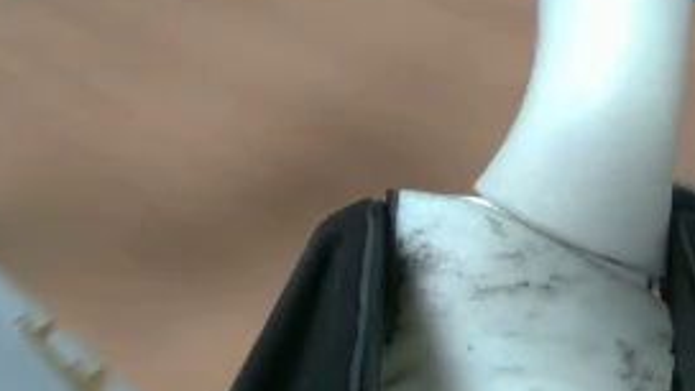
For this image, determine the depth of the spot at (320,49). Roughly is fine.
34 inches
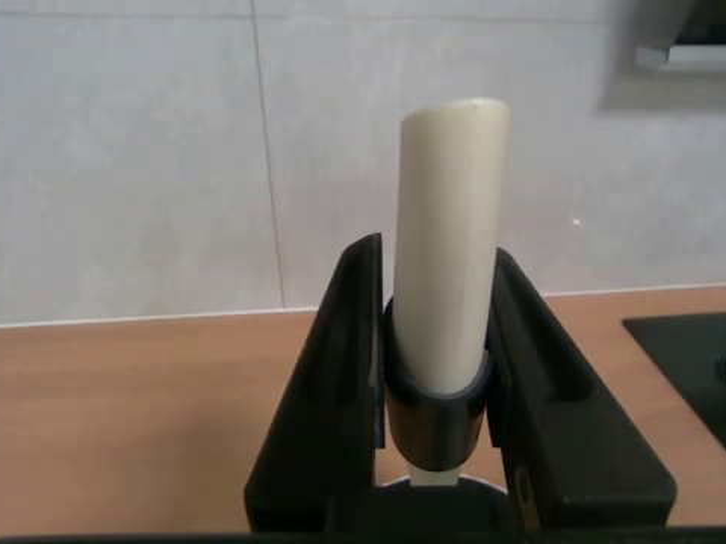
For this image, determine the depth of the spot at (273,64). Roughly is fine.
23 inches
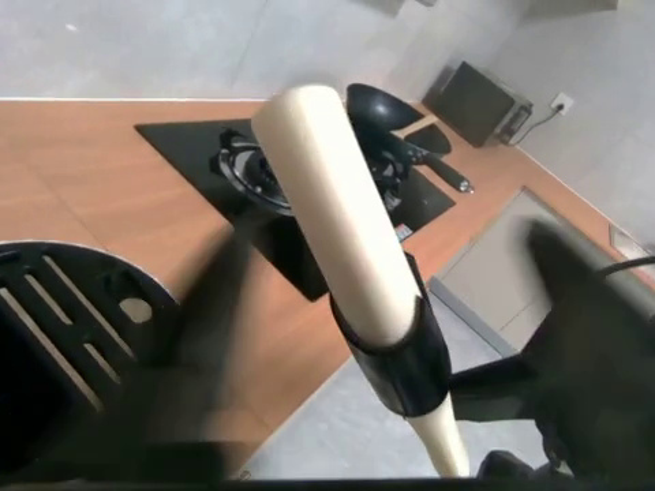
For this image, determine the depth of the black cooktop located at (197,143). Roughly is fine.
32 inches
